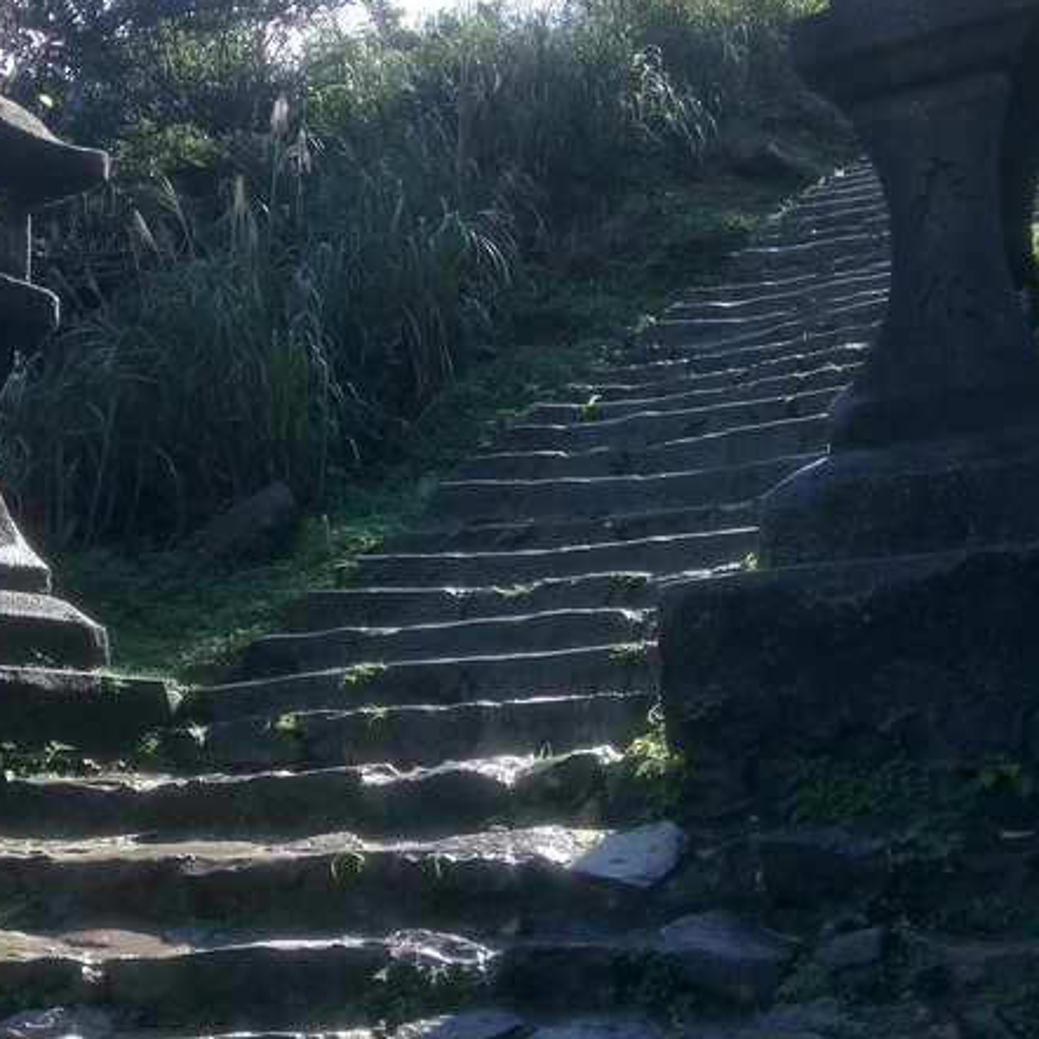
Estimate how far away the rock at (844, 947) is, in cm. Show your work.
Edges: (811, 960), (885, 943)
Actual span ~ 13.2 cm
Apparent span = sqrt((885 - 811)**2 + (960 - 943)**2) = 76 px
Focal length ~ 2060 px
Depth = focal length * actual span / apparent span = 2060 * 13.2 / 76 = 357.8 cm
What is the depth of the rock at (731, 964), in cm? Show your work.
Edges: (658, 931), (779, 985)
Actual span ~ 23.9 cm
Apparent span = sqrt((779 - 658)**2 + (985 - 931)**2) = 133 px
Depth = focal length * actual span / apparent span = 2060 * 23.9 / 133 = 370.2 cm
